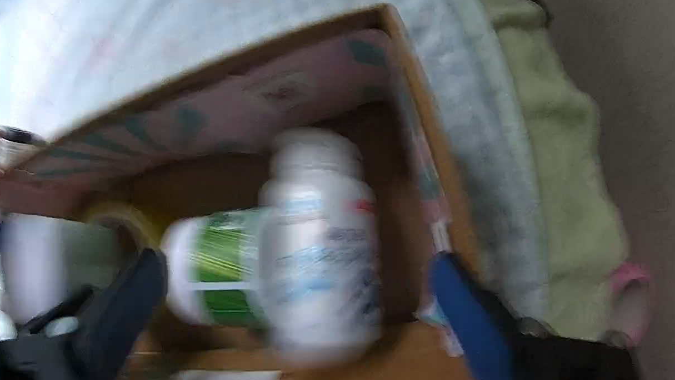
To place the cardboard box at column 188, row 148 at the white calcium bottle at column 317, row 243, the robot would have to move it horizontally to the right in the image.
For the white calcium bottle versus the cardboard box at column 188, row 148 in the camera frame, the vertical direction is down.
